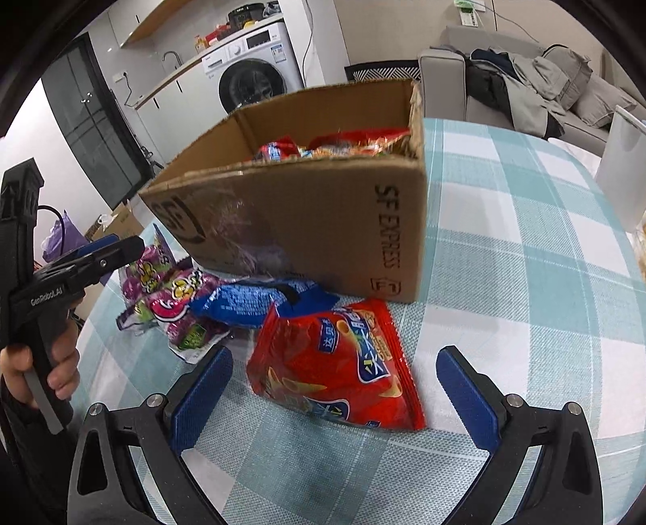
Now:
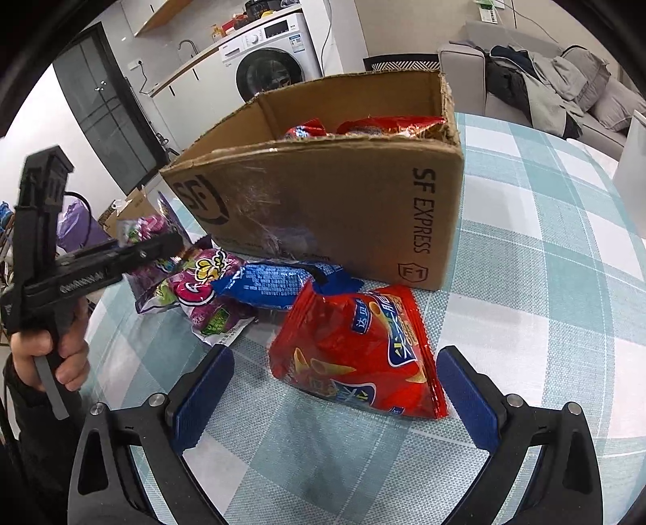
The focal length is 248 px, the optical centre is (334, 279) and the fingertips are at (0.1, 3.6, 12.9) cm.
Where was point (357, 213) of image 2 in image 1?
[325, 231]
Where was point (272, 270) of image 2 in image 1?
[245, 290]
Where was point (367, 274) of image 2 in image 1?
[342, 290]
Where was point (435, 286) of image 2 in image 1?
[409, 299]
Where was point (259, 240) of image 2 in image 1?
[235, 258]
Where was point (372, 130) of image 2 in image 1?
[342, 144]
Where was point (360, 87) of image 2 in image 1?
[332, 100]
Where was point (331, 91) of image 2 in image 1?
[305, 104]
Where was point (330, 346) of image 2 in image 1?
[299, 366]
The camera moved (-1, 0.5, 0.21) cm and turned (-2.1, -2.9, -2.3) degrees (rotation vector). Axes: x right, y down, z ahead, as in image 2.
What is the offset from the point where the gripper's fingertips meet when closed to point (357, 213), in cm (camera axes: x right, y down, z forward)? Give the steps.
In image 1: (325, 231)
Lens distortion: too large to triangulate
Depth: about 13.5 cm
Right of the camera = (x - centre x) * depth / focal length = (357 - 334) * 13.5 / 248 = 1.3 cm
Down from the camera = (y - centre y) * depth / focal length = (213 - 279) * 13.5 / 248 = -3.6 cm
Offset = (right, down, depth) - fingertips = (1.3, -3.6, 13.5) - (0.1, 3.6, 12.9) = (1.2, -7.2, 0.6) cm
Is that point where the fingertips would close? no
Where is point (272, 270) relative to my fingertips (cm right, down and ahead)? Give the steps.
In image 1: (245, 290)
Lens distortion: too large to triangulate
Depth: about 15.2 cm
Right of the camera = (x - centre x) * depth / focal length = (272 - 334) * 15.2 / 248 = -3.8 cm
Down from the camera = (y - centre y) * depth / focal length = (270 - 279) * 15.2 / 248 = -0.6 cm
Offset = (right, down, depth) - fingertips = (-3.8, -0.6, 15.2) - (0.1, 3.6, 12.9) = (-3.9, -4.2, 2.3) cm
Is that point where the fingertips would close? no
